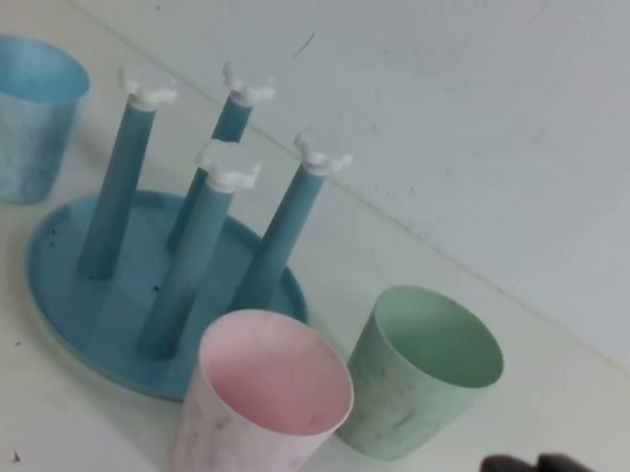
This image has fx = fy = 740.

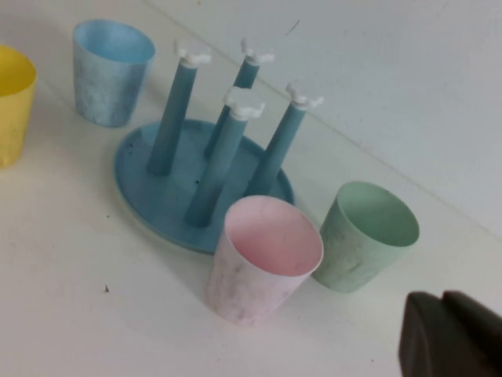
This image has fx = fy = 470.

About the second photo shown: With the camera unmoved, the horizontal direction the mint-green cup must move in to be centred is left.
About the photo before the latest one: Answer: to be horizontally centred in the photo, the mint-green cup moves left.
